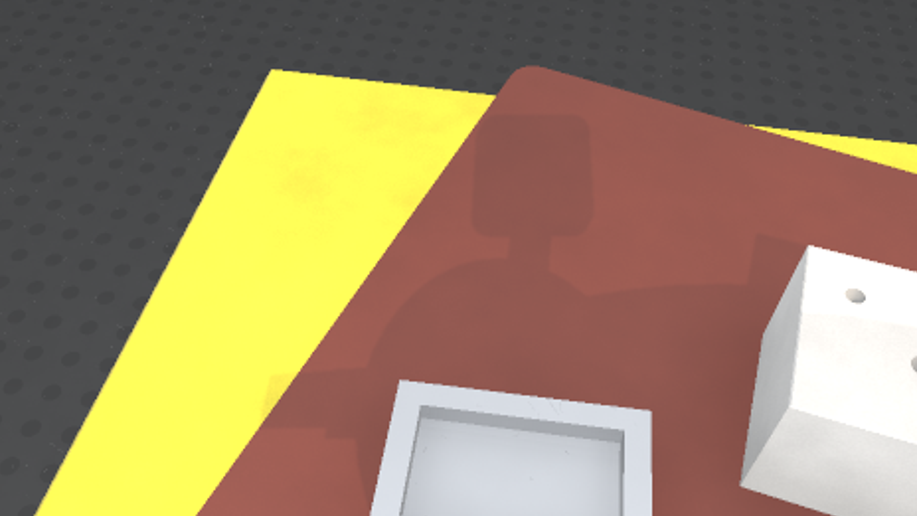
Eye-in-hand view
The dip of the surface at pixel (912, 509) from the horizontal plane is 90 deg.
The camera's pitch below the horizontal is 48 deg.
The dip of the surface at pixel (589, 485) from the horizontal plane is 0 deg.
